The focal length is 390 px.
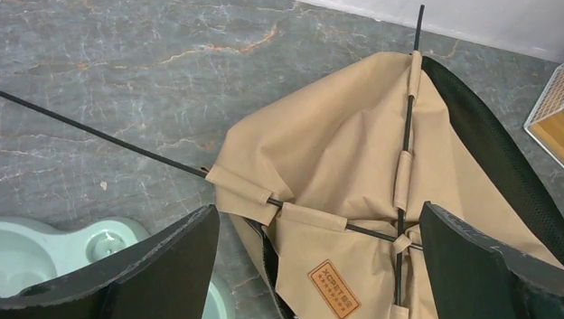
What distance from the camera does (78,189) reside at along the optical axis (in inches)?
18.19

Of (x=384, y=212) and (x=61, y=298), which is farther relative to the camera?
(x=384, y=212)

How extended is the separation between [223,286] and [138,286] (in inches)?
14.46

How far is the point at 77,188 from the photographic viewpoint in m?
0.463

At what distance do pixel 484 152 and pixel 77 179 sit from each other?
52.0 centimetres

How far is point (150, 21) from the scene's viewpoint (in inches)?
21.90

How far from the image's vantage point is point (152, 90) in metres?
0.522

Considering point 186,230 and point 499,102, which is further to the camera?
point 499,102

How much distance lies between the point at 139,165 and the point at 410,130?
1.100 ft

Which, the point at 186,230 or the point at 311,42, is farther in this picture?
the point at 311,42

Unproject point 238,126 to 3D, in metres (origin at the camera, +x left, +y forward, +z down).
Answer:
(0.048, 0.454, -0.038)

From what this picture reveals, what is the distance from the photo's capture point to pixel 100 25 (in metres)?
0.538

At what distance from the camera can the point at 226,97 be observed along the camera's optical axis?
54.2 cm

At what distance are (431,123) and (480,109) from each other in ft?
0.321

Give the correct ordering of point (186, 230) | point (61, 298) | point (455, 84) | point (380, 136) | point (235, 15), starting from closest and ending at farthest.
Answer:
point (61, 298) → point (186, 230) → point (380, 136) → point (455, 84) → point (235, 15)

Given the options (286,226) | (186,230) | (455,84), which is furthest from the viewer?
(455,84)

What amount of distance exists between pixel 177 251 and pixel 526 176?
1.785 feet

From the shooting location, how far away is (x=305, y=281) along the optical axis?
44.5 cm

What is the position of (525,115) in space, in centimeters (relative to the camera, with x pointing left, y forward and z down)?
(-44.4, 66.6, -8.1)

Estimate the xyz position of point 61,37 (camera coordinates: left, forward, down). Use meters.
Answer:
(0.274, 0.520, -0.153)

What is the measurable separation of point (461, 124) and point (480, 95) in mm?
166

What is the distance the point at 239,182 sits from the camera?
1.402 ft

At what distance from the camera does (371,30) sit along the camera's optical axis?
2.116 feet
